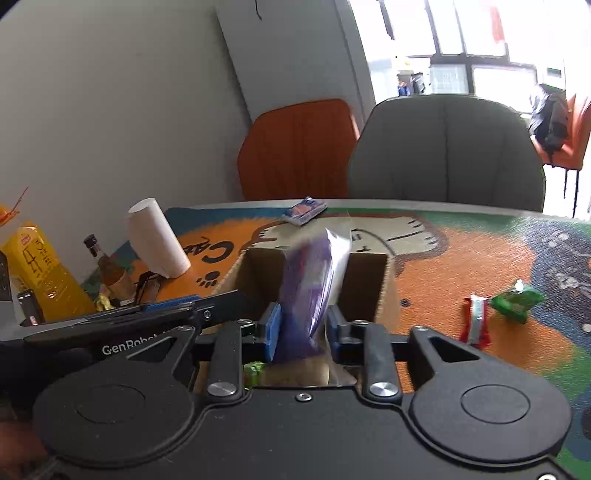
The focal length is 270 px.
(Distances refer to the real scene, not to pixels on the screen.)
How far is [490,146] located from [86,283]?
41.81 inches

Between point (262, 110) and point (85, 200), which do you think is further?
point (262, 110)

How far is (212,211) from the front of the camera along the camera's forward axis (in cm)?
67.5

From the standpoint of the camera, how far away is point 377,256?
23.2 cm

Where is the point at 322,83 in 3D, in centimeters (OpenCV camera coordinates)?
(6.4, -55.1, 83.3)

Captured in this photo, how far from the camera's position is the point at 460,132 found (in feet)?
1.746

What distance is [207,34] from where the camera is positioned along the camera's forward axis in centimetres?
80.1

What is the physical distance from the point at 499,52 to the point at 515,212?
2865 mm

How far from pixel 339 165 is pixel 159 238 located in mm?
583

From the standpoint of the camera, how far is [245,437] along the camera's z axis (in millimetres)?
43

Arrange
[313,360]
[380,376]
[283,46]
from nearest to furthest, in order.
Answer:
[380,376] → [313,360] → [283,46]

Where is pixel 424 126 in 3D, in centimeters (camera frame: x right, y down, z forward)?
(28.7, -28.0, 56.9)

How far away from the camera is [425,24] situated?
6.478 ft

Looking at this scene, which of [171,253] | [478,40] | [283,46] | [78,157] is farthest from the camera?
[478,40]

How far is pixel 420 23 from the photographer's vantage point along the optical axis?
1.991m

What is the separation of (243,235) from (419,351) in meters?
0.485

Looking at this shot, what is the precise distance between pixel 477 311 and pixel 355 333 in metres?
0.222

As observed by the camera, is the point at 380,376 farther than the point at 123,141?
No

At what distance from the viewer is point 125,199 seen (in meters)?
0.703

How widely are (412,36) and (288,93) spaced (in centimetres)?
237.1

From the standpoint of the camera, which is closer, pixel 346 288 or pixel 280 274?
pixel 346 288

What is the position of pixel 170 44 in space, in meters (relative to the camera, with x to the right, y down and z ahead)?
(-0.469, -0.704, 0.695)

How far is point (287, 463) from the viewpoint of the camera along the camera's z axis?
0.037 meters
